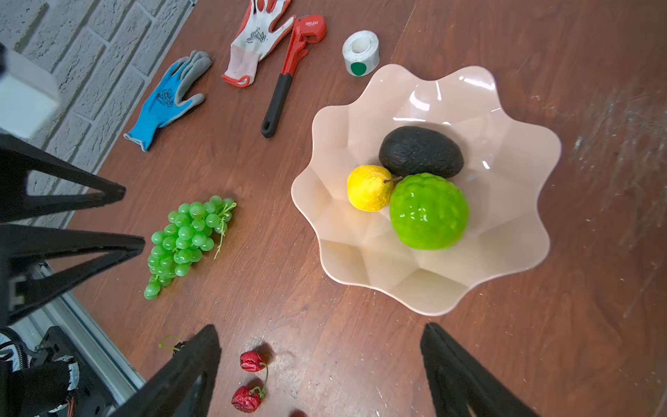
Were the avocado located at (415, 149) dragged directly away from the gripper, would it drift left or right in this view?
(A) left
(B) right
Answer: B
Scanning this photo from top to bottom, which do you reach first, the white tape roll located at (362, 44) or the avocado located at (415, 149)?
(A) the avocado
(B) the white tape roll
Answer: B
From the camera's viewpoint, would 'go left of the red pipe wrench located at (309, 32)' be a good hint for finding the avocado located at (415, 149)?
(A) yes
(B) no
Answer: B
A gripper heading camera-left to come level with the yellow lemon located at (369, 191) halts here. Which error is this, stopped short or overshot?
(A) overshot
(B) stopped short
Answer: A
